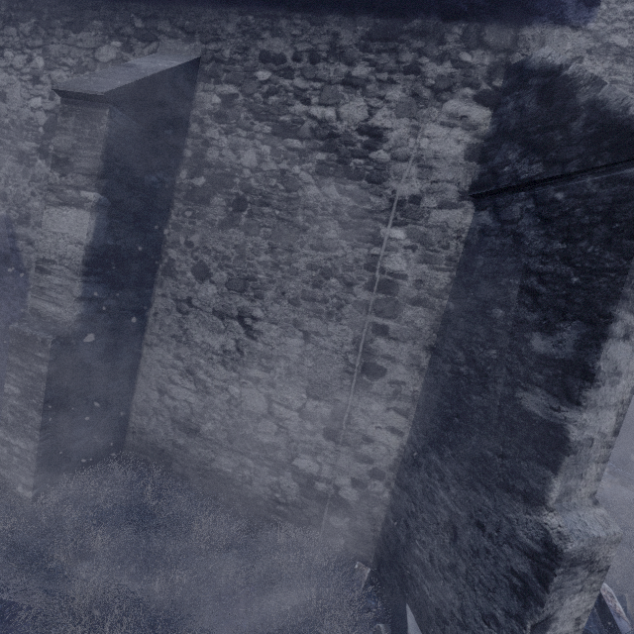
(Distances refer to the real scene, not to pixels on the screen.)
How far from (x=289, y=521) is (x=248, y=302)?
2877 mm

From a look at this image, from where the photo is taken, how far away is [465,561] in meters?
2.74

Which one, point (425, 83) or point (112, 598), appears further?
point (425, 83)

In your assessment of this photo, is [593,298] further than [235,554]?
No

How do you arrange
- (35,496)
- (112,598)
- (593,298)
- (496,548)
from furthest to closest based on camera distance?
(35,496) > (112,598) > (496,548) > (593,298)

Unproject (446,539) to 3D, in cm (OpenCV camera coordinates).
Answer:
(121, 207, 296)

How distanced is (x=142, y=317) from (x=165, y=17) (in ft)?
13.0

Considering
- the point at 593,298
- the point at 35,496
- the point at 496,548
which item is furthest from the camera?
the point at 35,496

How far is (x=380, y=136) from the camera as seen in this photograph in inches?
142

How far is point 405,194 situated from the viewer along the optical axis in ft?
11.7

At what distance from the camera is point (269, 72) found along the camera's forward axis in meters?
3.87

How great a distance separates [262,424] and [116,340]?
84.9 inches

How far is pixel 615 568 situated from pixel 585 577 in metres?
4.50

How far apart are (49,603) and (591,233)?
519cm

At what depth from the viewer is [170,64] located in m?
3.78

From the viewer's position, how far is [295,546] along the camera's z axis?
395 cm

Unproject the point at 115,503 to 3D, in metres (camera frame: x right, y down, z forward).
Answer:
(-2.49, 2.31, 3.91)

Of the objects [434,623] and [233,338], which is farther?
[233,338]

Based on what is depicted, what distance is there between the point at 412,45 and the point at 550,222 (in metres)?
2.54

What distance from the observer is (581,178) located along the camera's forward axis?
7.91 feet

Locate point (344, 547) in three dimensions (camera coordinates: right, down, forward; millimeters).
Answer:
(338, 2859, 3936)

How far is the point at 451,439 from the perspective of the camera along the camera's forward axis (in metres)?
3.11

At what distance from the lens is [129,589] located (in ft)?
9.57
